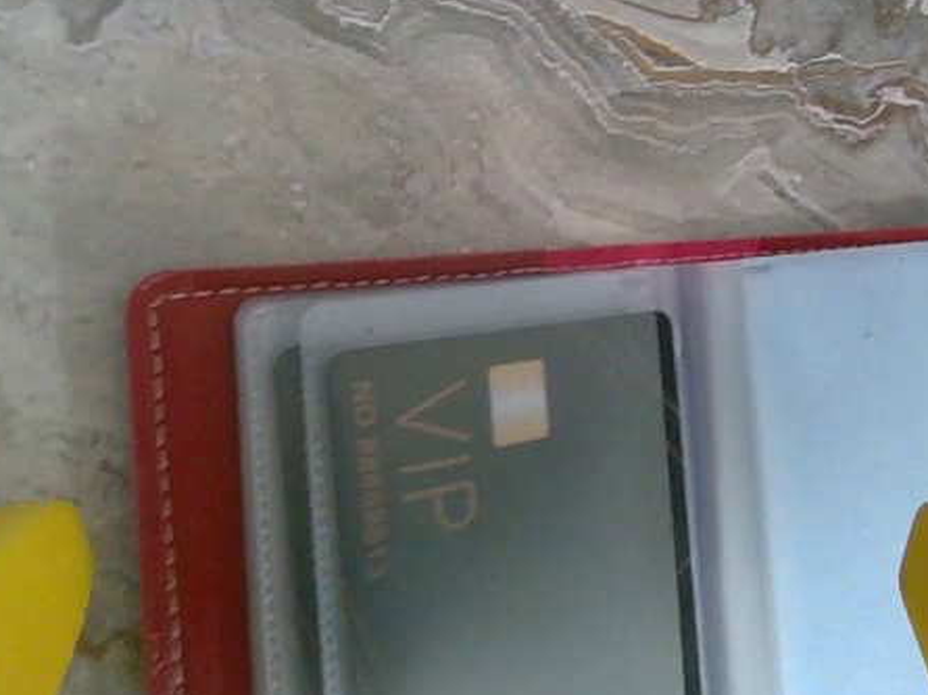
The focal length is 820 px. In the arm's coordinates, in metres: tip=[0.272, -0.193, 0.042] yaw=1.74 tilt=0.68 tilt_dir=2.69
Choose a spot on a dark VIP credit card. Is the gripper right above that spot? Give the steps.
Dark VIP credit card: at (518, 562)
Where the gripper would land: (451, 522)
Gap right in the image ≈ 0.010 m
Gap up in the image ≈ -0.006 m
Image right, in the arm's axes = (cos(yaw), sin(yaw)) = (cos(1.74), sin(1.74)) = (-0.168, 0.986)
Image up, in the arm's axes = (-sin(yaw), cos(yaw)) = (-0.986, -0.168)
Move = gap right × image right + gap up × image up = 0.010 × (-0.168, 0.986) + (-0.006) × (-0.986, -0.168) = (0.004, 0.011) m
Target = tip + move = (0.272, -0.193) + (0.004, 0.011) = (0.276, -0.182) m
Length of the move = √(0.004² + 0.011²) = 0.012 m
Lined up (within 0.02 m)? 0.012 < 0.02, so yes
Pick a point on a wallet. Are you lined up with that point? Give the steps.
Wallet: at (595, 491)
Where the gripper would land: (451, 522)
Gap right in the image ≈ 0.023 m
Gap up in the image ≈ 0.002 m
Image right, in the arm's axes = (cos(yaw), sin(yaw)) = (cos(1.74), sin(1.74)) = (-0.168, 0.986)
Image up, in the arm's axes = (-sin(yaw), cos(yaw)) = (-0.986, -0.168)
Move = gap right × image right + gap up × image up = 0.023 × (-0.168, 0.986) + 0.002 × (-0.986, -0.168) = (-0.006, 0.022) m
Target = tip + move = (0.272, -0.193) + (-0.006, 0.022) = (0.266, -0.171) m
Length of the move = √((-0.006)² + 0.022²) = 0.023 m
Lined up (within 0.02 m)? 0.023 ≥ 0.02, so no
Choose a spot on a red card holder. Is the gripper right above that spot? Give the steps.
Red card holder: at (178, 318)
Where the gripper would land: (451, 522)
Gap right in the image ≈ -0.033 m
Gap up in the image ≈ 0.027 m
Image right, in the arm's axes = (cos(yaw), sin(yaw)) = (cos(1.74), sin(1.74)) = (-0.168, 0.986)
Image up, in the arm's axes = (-sin(yaw), cos(yaw)) = (-0.986, -0.168)
Move = gap right × image right + gap up × image up = -0.033 × (-0.168, 0.986) + 0.027 × (-0.986, -0.168) = (-0.021, -0.037) m
Target = tip + move = (0.272, -0.193) + (-0.021, -0.037) = (0.251, -0.230) m
Length of the move = √((-0.021)² + (-0.037)²) = 0.043 m
Lined up (within 0.02 m)? 0.043 ≥ 0.02, so no
